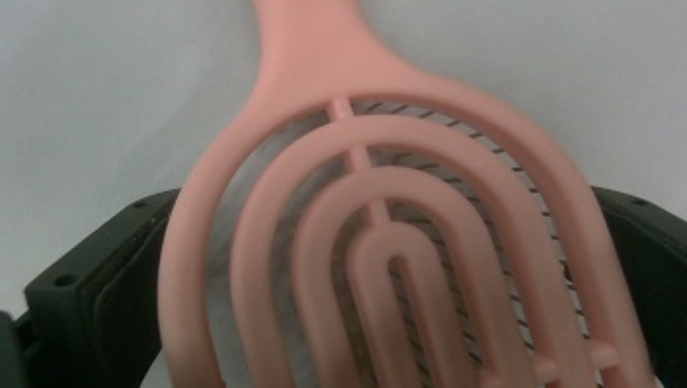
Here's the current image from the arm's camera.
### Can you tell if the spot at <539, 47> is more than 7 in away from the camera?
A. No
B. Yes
A

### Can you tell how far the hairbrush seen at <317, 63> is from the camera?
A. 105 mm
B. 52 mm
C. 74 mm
C

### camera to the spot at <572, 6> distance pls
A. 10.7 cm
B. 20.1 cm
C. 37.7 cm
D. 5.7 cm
A

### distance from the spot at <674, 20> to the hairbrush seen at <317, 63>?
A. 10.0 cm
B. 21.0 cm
A

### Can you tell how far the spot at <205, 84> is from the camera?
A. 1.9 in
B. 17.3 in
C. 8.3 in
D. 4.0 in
D

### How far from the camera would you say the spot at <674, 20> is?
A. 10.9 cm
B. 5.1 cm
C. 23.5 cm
A

